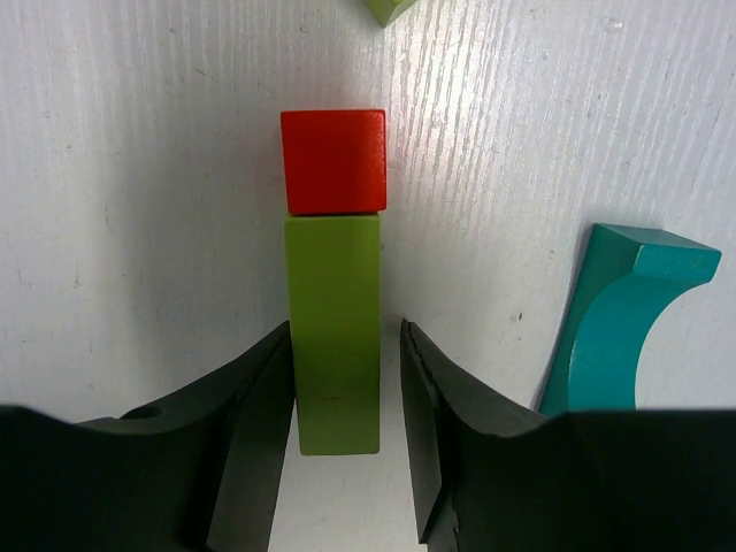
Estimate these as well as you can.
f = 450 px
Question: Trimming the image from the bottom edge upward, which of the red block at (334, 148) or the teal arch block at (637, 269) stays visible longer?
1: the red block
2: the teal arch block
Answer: 1

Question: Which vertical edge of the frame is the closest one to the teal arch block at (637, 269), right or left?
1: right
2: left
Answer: 1

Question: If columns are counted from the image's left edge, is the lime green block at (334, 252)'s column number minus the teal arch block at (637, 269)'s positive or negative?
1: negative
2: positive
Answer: 1

